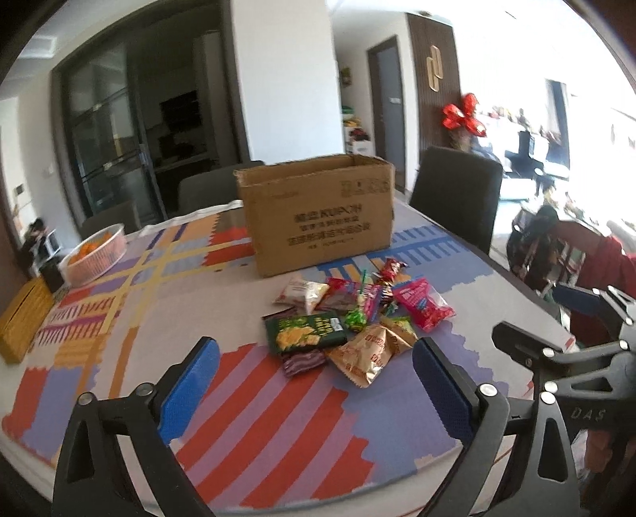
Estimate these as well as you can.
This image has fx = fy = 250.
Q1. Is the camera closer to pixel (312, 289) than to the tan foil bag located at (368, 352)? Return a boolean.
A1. False

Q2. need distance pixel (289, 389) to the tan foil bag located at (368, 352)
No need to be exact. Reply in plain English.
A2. The straight-line distance between pixel (289, 389) and the tan foil bag located at (368, 352) is 9 cm.

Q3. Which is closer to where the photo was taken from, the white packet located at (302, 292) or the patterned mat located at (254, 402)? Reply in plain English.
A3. Looking at the white packet located at (302, 292) and the patterned mat located at (254, 402), the camera sits closer to the patterned mat.

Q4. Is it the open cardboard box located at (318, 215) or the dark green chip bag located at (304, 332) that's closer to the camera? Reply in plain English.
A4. Between the open cardboard box located at (318, 215) and the dark green chip bag located at (304, 332), the one that comes first in depth is the dark green chip bag.

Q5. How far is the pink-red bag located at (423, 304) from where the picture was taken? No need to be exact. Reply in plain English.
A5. The depth of the pink-red bag located at (423, 304) is 27 cm.

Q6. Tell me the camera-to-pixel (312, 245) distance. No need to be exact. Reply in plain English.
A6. The distance between the lens and pixel (312, 245) is 37 cm.

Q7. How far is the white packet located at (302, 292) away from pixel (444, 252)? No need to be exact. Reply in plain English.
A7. The Euclidean distance from the white packet located at (302, 292) to pixel (444, 252) measures 27 cm.

